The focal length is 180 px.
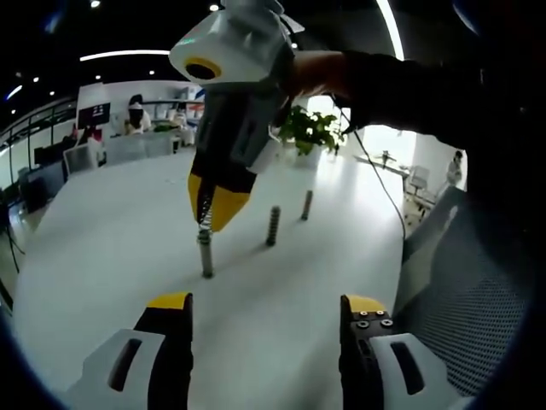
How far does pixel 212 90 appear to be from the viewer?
125mm

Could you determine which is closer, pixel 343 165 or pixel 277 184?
pixel 277 184

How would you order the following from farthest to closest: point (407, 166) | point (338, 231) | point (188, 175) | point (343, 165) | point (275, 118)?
1. point (407, 166)
2. point (343, 165)
3. point (188, 175)
4. point (338, 231)
5. point (275, 118)

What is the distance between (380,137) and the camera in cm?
336.9

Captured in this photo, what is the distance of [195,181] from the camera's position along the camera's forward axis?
0.154 meters

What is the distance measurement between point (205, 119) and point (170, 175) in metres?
0.497

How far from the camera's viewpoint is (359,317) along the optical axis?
0.077m

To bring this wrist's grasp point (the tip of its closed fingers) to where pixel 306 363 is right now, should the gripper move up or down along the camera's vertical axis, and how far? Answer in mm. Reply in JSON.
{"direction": "down", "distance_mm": 70}

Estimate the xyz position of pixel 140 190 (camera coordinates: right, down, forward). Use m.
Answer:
(-0.363, -0.058, 0.405)

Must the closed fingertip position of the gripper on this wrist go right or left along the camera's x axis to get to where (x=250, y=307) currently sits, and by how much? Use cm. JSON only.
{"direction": "left", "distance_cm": 2.4}

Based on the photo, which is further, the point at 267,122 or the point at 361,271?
the point at 361,271

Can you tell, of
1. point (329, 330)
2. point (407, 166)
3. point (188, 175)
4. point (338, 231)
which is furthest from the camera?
point (407, 166)

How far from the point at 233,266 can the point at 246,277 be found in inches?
0.93

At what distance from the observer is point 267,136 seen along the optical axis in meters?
0.121

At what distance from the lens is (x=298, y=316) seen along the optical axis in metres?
0.158

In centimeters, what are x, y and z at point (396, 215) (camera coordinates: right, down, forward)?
(37.4, 1.4, 44.7)

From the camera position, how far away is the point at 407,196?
3.308 meters

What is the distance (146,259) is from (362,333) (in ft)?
0.808

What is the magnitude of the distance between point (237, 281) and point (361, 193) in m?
0.571

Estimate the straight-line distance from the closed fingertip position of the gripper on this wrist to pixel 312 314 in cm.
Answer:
7.7

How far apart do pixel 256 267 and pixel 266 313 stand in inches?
2.66

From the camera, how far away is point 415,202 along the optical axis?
9.823 ft

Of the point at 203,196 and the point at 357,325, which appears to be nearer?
the point at 357,325

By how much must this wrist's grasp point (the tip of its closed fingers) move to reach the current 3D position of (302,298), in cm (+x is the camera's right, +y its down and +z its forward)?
(3.1, 3.8, 6.5)

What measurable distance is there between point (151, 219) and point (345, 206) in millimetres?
454

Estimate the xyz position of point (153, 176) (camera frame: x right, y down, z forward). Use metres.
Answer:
(-0.415, -0.122, 0.531)

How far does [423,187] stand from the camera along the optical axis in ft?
9.114
